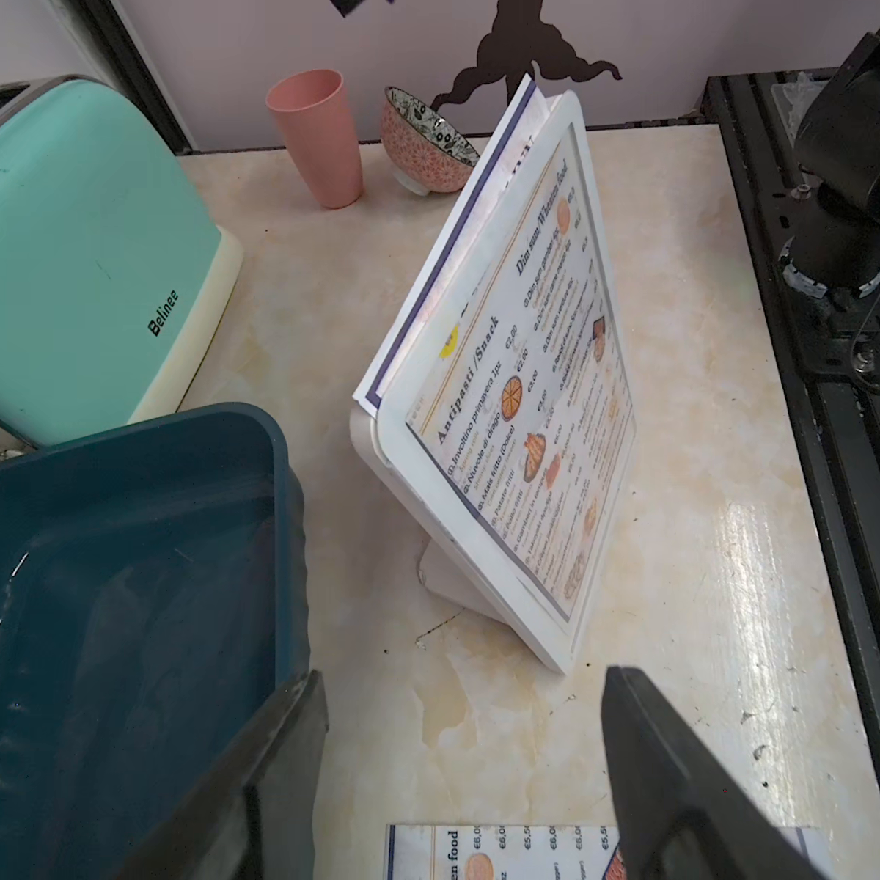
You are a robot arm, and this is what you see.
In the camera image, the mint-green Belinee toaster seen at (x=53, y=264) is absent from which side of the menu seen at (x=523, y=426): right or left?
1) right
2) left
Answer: 1
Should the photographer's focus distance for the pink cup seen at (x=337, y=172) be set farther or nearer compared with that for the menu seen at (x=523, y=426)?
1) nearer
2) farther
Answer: 2
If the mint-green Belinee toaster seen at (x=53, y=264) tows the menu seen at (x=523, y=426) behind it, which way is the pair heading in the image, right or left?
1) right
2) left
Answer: 2
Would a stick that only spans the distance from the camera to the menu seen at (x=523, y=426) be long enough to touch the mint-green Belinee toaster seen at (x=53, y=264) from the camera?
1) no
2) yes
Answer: 1
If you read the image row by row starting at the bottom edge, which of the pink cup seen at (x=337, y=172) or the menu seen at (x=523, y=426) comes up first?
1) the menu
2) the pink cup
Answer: 1
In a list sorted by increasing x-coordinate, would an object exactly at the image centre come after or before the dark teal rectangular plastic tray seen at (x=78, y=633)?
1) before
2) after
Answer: 2
